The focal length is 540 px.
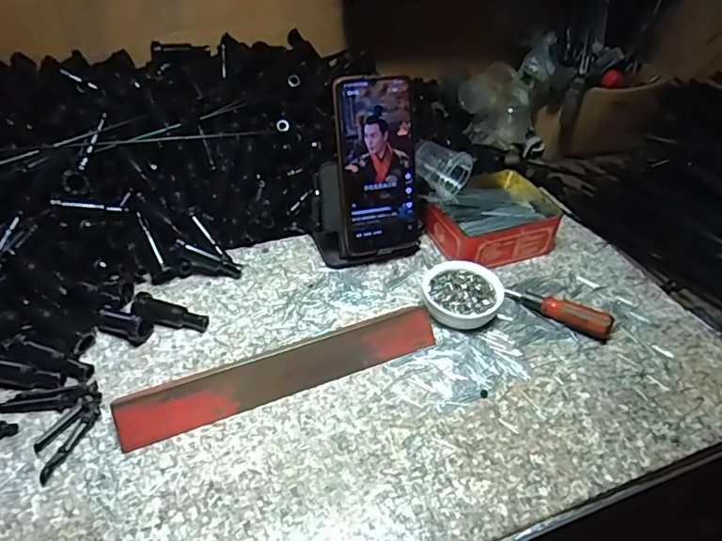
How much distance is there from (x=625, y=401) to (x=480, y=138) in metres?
0.435

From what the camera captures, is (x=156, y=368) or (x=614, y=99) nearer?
(x=156, y=368)

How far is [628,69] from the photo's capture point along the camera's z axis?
0.793m

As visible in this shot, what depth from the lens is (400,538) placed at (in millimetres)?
349

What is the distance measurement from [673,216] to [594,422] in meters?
0.309

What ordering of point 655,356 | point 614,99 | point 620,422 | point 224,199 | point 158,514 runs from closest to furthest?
point 158,514
point 620,422
point 655,356
point 224,199
point 614,99

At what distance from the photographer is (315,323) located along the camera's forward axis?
1.613 feet

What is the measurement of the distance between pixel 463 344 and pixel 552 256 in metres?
0.174

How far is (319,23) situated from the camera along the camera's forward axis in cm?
70.0

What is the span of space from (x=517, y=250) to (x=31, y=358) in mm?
457

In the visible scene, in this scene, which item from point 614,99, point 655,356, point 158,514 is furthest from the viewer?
point 614,99

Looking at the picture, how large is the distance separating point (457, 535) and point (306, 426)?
5.19 inches

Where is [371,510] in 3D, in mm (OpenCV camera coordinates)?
(7, 162, 362)

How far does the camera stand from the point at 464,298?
503 mm

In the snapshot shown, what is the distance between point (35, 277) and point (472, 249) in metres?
0.397

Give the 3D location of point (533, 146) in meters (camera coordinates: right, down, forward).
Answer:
(0.254, -0.182, 0.788)

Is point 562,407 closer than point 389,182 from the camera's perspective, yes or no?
Yes

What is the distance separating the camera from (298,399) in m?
0.428

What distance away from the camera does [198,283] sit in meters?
0.525

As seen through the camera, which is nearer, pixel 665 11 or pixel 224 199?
pixel 224 199

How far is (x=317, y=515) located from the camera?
1.175 ft

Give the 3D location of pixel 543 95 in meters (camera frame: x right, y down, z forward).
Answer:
(0.253, -0.243, 0.743)

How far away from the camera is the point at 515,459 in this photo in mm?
395
